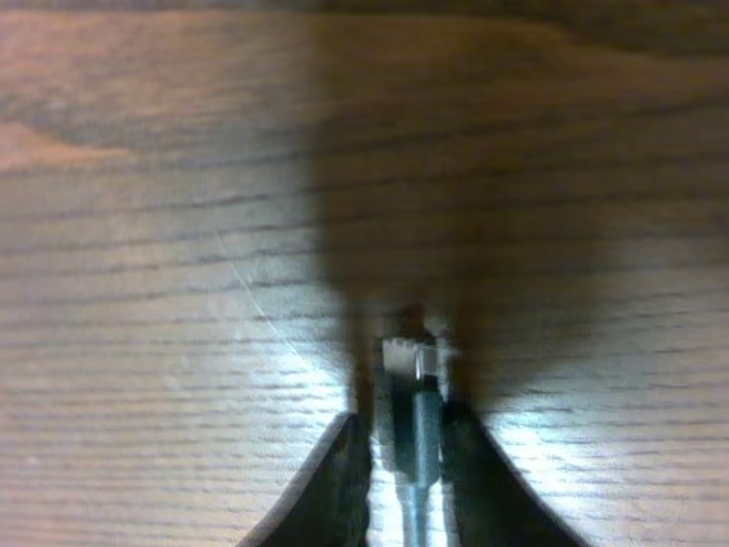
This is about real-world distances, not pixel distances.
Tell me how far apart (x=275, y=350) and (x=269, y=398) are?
0.039 ft

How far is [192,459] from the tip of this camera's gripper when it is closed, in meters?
0.05

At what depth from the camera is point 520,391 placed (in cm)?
8.8

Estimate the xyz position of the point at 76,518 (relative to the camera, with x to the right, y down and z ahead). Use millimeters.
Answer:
(-72, 61, 126)

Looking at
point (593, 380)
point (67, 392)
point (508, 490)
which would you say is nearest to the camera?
point (508, 490)

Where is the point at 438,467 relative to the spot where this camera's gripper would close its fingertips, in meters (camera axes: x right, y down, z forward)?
(0.006, -0.005, -0.021)

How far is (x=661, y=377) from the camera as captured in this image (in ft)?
0.27

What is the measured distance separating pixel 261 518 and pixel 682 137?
11.2 centimetres

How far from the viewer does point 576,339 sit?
8.2cm

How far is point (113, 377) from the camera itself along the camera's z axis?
104mm

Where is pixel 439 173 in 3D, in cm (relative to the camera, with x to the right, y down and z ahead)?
(1.2, -1.5, 7.5)

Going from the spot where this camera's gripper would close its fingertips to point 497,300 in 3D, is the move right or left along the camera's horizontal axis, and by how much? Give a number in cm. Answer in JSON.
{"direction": "right", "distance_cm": 1.7}

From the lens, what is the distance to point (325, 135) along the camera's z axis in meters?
0.08

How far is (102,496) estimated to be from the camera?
0.12 m

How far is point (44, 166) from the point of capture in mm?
87

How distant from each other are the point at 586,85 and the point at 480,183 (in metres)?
0.02

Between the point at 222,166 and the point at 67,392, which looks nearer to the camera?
the point at 222,166

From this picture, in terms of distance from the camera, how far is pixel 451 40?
0.220ft

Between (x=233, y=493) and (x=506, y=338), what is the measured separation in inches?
2.83

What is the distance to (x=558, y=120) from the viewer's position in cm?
6.8

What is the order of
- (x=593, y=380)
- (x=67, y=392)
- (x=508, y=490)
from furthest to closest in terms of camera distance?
(x=67, y=392) > (x=593, y=380) > (x=508, y=490)

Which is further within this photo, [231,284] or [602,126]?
[231,284]

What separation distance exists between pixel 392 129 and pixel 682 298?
5.3 centimetres

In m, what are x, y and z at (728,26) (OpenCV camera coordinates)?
(0.047, -0.032, 0.060)

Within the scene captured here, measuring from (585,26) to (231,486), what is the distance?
0.363 feet

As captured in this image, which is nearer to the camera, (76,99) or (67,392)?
(76,99)

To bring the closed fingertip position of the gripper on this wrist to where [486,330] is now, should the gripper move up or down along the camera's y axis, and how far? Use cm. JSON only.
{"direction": "up", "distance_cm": 2.5}
